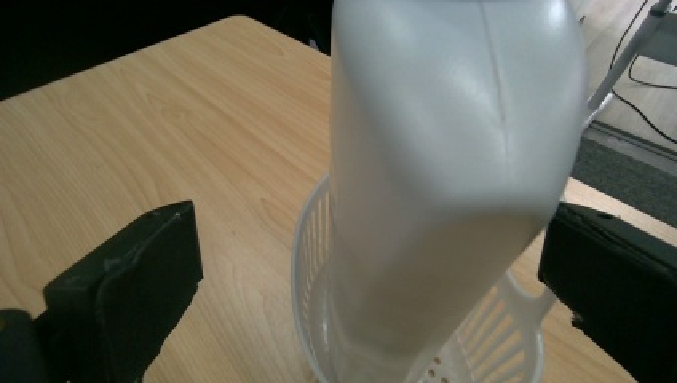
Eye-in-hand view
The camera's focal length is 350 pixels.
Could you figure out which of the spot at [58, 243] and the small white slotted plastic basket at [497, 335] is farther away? the spot at [58, 243]
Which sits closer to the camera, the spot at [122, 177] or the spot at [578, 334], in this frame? the spot at [578, 334]
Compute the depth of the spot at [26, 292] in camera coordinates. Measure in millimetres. 242 mm
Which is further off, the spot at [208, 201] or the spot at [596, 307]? the spot at [208, 201]
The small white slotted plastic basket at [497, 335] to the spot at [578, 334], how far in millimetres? 103 mm
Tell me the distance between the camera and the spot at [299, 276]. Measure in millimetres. 156 mm
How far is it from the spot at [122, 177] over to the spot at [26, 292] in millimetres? 112 mm
